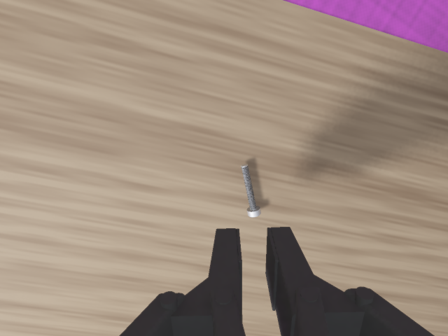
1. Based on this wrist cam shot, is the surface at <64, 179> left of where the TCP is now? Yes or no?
yes
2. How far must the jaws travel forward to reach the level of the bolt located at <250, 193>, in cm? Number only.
4.4
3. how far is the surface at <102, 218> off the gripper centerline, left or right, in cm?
left by 7.9
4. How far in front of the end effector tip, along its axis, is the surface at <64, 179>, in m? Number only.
0.042
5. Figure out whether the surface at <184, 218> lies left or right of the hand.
left
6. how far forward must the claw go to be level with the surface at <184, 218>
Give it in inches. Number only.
1.7
